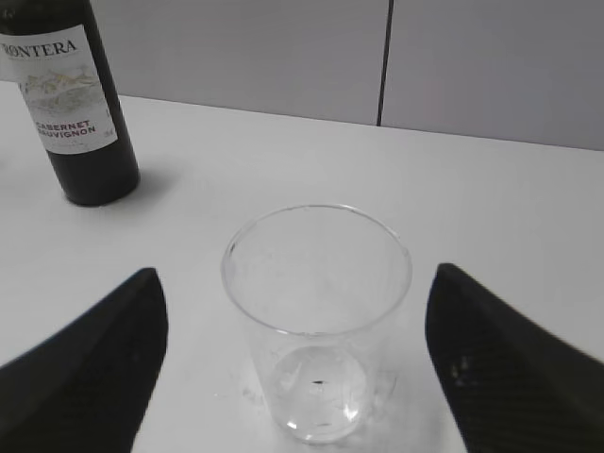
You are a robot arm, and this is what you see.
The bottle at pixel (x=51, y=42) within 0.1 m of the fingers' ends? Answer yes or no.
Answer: no
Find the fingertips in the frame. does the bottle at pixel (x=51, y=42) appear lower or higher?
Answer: higher
